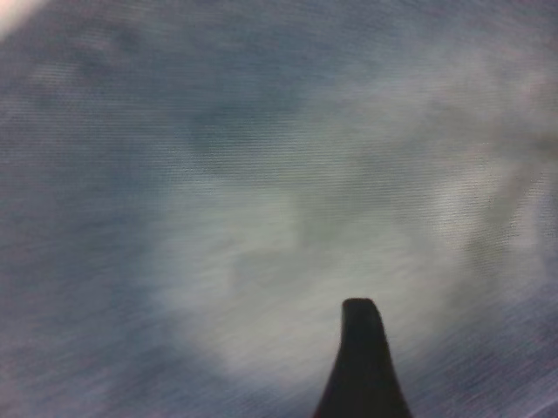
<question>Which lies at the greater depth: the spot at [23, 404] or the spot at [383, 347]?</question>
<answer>The spot at [23, 404].</answer>
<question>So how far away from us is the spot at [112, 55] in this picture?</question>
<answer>17.7 cm.</answer>
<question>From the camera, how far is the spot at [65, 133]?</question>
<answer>17.7 cm.</answer>
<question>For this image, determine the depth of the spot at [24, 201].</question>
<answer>17.5 cm.</answer>
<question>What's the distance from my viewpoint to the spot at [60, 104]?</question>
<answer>17.6 cm.</answer>
